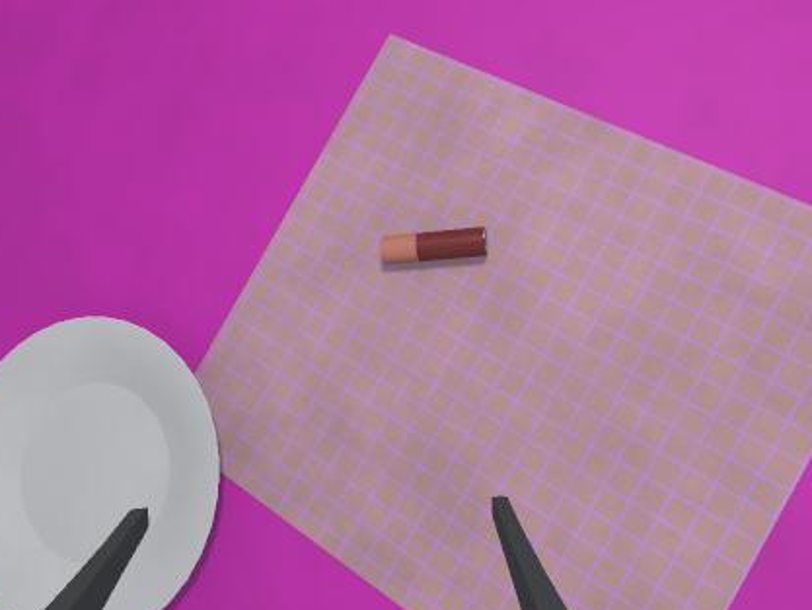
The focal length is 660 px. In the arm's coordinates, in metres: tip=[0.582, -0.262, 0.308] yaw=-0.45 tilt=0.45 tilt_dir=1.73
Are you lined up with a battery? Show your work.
Battery: at (435, 246)
Going straight down, the gripper lands at: (466, 447)
Gap right in the picture: about -0.010 m
Gap up in the picture: about 0.120 m
Picture right, in the arm's axes = (cos(yaw), sin(yaw)) = (cos(-0.45), sin(-0.45)) = (0.900, -0.435)
Picture up, in the arm's axes = (-sin(yaw), cos(yaw)) = (0.435, 0.900)
Move = gap right * picture right + gap up * picture up = -0.010 * (0.900, -0.435) + 0.120 * (0.435, 0.900) = (0.043, 0.112) m
Target = tip + move = (0.582, -0.262) + (0.043, 0.112) = (0.625, -0.150) m
Distance to move = sqrt(0.043^2 + 0.112^2) = 0.120 m
Lined up (within 0.02 m)? 0.120 >= 0.02, so no
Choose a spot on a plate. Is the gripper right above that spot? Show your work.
Plate: at (80, 470)
Going straight down, the gripper lands at: (466, 447)
Gap right in the picture: about -0.270 m
Gap up in the picture: about -0.012 m
Picture right, in the arm's axes = (cos(yaw), sin(yaw)) = (cos(-0.45), sin(-0.45)) = (0.900, -0.435)
Picture up, in the arm's axes = (-sin(yaw), cos(yaw)) = (0.435, 0.900)
Move = gap right * picture right + gap up * picture up = -0.270 * (0.900, -0.435) + (-0.012) * (0.435, 0.900) = (-0.248, 0.107) m
Target = tip + move = (0.582, -0.262) + (-0.248, 0.107) = (0.334, -0.155) m
Distance to move = sqrt((-0.248)^2 + 0.107^2) = 0.270 m
Lined up (within 0.02 m)? 0.270 >= 0.02, so no
